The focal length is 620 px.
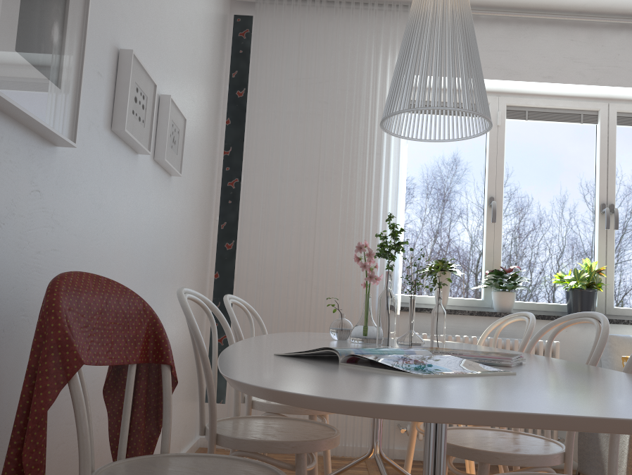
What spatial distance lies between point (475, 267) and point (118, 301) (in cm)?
317

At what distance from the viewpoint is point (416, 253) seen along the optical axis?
4.22m

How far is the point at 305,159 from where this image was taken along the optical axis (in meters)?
3.97

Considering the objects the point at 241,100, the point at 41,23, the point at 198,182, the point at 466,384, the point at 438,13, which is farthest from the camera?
the point at 241,100

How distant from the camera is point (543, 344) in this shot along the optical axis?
146 inches

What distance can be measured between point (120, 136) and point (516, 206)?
117 inches

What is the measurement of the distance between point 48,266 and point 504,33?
3.48 meters

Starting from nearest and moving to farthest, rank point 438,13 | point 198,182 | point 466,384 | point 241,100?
point 466,384 → point 438,13 → point 198,182 → point 241,100

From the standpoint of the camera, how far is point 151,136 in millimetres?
2332

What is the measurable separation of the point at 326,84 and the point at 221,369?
10.9ft

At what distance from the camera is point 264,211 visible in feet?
12.9

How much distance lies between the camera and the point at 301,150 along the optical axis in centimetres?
397

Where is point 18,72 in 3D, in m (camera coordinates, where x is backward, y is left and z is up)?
(-1.32, 0.62, 0.34)

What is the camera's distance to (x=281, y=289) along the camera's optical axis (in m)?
3.87

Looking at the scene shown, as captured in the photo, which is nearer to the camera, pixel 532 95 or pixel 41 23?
pixel 41 23

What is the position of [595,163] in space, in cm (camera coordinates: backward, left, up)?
(-429, -192, 51)

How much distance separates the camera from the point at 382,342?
1.88 metres

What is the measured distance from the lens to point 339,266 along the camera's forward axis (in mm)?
3874

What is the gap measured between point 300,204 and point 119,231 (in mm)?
1888

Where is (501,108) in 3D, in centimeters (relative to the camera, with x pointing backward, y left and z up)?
(-430, -127, 89)

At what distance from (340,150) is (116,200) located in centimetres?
208

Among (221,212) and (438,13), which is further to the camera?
(221,212)

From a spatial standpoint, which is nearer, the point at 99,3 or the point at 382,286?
the point at 99,3
